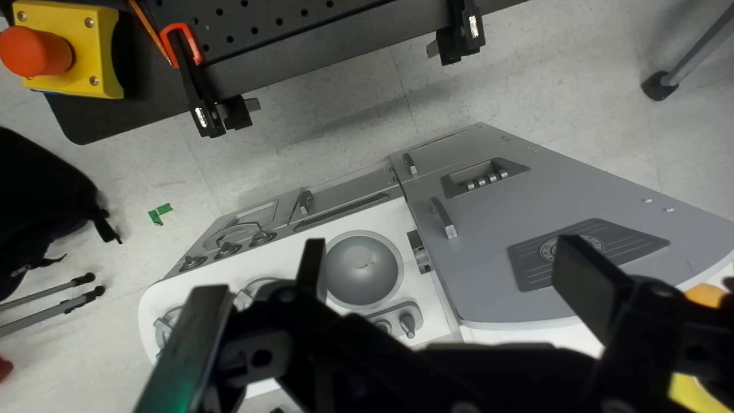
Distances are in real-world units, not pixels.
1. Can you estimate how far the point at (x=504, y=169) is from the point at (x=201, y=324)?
648 millimetres.
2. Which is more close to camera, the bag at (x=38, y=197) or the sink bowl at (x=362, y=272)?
The sink bowl.
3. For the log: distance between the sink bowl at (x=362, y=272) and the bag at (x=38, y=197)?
854 millimetres.
